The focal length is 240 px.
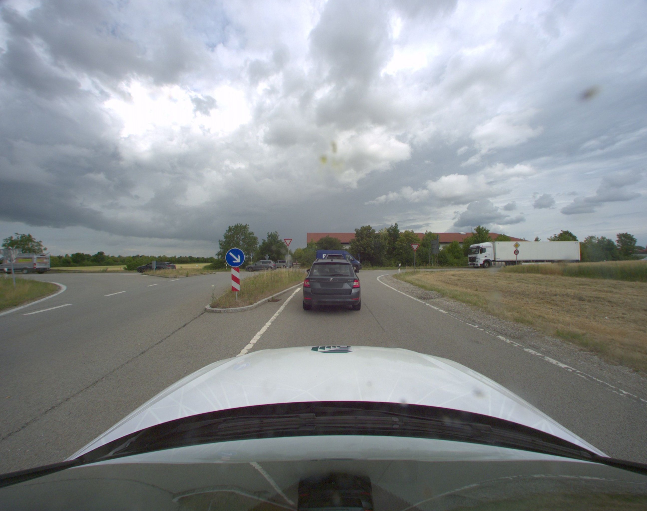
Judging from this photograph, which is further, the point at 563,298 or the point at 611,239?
the point at 611,239

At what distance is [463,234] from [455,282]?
70.4 m

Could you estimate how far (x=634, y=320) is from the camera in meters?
6.12

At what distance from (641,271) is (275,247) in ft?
183

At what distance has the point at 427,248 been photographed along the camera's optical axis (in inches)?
1968

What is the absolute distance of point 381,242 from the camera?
150ft

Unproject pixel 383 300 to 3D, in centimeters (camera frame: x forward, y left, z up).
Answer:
(856, -196, -160)

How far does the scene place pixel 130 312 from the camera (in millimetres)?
7002

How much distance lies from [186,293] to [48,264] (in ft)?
125

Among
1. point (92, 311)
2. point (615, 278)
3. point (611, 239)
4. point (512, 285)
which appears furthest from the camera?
point (611, 239)

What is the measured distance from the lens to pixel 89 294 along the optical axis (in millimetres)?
11160

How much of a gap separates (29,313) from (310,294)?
28.3ft

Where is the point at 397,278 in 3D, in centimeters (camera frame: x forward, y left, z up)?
(1760, -507, -172)

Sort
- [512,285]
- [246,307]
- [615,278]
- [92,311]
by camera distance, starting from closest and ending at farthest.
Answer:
[246,307] < [92,311] < [512,285] < [615,278]

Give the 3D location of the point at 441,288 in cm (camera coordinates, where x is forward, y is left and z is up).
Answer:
(1167, -549, -162)

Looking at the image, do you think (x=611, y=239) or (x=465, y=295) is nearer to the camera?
(x=465, y=295)

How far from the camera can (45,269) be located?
105 ft

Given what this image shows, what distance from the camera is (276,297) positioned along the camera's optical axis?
8909 millimetres

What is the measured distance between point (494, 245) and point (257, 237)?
132 ft

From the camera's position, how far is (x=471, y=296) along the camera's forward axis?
31.0 ft

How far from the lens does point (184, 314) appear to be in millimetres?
6528

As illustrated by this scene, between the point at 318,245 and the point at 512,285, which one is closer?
the point at 512,285

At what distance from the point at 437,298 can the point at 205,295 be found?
9.24 metres
